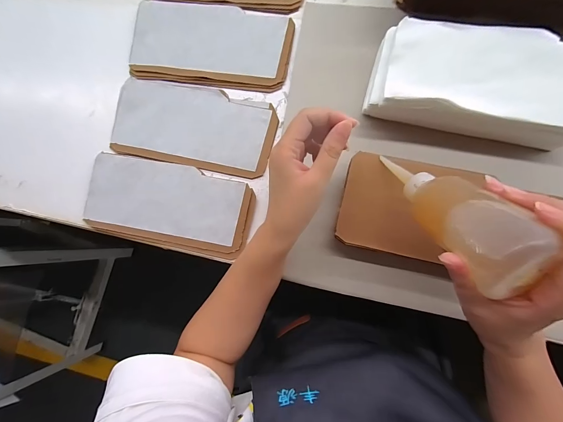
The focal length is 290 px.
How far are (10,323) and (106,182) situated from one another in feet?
3.38

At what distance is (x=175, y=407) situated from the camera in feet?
0.82

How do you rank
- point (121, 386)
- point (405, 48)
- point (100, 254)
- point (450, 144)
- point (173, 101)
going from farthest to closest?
point (100, 254) > point (173, 101) > point (450, 144) > point (405, 48) > point (121, 386)

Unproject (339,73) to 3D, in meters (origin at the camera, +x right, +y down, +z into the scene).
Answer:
(0.074, -0.177, 0.384)

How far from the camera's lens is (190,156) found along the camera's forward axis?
38.6 centimetres

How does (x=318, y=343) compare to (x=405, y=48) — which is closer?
(x=405, y=48)

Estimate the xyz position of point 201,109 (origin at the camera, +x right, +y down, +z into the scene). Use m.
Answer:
(-0.110, -0.138, 0.393)

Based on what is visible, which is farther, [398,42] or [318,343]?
[318,343]

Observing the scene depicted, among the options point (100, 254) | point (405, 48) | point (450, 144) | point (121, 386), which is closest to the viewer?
point (121, 386)

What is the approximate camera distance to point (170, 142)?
391 millimetres

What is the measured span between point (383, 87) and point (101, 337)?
1223 mm

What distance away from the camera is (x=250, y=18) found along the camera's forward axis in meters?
0.40

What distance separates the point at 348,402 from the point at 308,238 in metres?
0.17

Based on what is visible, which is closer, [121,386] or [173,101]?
[121,386]

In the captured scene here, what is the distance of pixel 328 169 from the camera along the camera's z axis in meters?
0.27

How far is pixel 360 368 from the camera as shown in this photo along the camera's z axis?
305 mm

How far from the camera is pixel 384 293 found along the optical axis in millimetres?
336

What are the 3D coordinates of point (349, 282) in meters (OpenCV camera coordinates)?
(0.081, 0.086, 0.345)

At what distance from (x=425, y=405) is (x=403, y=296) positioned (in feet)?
0.35

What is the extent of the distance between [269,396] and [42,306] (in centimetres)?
126.9

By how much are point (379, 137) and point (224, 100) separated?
0.21 metres

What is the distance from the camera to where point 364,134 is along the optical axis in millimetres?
379

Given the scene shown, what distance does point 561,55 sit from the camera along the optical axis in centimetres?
30.4
